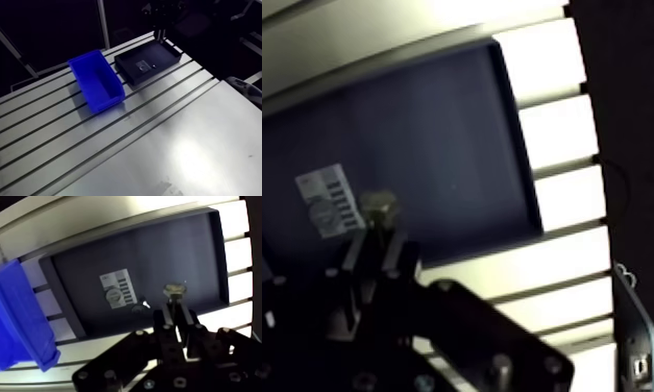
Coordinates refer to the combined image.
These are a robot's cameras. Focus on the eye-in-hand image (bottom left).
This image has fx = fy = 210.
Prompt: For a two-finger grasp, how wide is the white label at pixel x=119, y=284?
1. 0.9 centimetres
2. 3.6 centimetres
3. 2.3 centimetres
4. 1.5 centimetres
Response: 2.

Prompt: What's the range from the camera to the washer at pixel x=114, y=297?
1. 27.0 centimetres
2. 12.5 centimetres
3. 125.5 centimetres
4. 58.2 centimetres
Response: 1.

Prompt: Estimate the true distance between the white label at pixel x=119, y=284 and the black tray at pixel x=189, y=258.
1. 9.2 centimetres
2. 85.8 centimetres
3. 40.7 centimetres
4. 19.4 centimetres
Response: 1.

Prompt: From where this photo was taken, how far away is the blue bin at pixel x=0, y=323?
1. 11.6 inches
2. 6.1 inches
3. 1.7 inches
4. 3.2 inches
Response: 1.

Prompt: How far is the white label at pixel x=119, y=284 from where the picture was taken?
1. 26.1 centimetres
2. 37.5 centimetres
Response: 1.

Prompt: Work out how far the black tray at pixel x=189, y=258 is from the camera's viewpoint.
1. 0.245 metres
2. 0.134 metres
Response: 1.

